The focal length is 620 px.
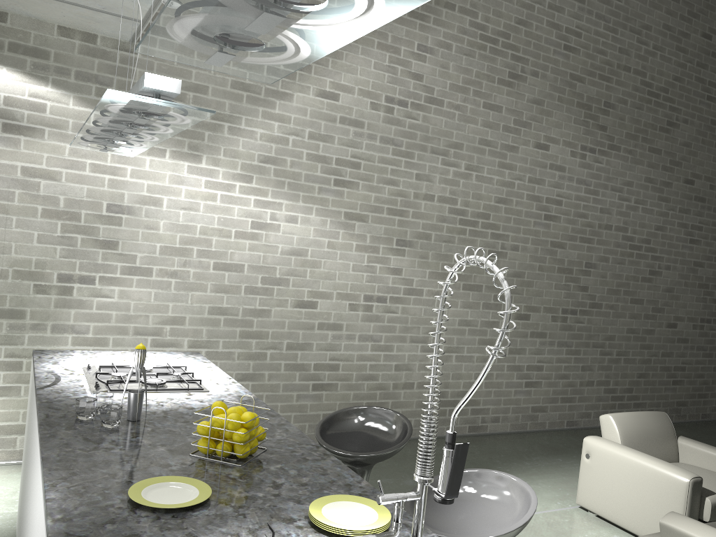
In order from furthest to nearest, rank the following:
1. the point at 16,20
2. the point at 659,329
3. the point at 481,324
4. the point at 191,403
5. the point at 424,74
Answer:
the point at 659,329 > the point at 481,324 > the point at 424,74 > the point at 16,20 > the point at 191,403

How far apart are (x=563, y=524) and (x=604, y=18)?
5.15m

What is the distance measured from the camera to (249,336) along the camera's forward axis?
497 centimetres

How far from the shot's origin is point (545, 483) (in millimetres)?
4983

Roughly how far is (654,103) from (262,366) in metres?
5.35

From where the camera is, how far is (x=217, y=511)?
5.29 ft

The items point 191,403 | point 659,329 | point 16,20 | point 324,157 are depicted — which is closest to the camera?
point 191,403

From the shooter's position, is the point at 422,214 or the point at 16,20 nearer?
the point at 16,20

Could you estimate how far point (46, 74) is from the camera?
164 inches

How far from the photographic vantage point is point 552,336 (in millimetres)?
6583

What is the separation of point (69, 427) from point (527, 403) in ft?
17.1

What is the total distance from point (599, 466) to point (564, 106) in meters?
3.72

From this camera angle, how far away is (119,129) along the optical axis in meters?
2.25

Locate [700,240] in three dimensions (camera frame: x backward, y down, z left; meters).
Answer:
(-7.67, -0.35, -4.24)

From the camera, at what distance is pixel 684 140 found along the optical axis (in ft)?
24.2

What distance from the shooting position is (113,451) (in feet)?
6.44

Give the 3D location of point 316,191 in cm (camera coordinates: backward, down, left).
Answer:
(-516, -64, 35)

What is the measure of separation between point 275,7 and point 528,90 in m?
5.73

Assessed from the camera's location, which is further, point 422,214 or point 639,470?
point 422,214

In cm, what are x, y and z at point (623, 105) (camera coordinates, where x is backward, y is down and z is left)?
(-684, -179, -293)

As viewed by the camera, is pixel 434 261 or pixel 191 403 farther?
pixel 434 261

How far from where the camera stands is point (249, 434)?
6.52ft

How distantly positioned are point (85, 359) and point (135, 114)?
5.87 ft
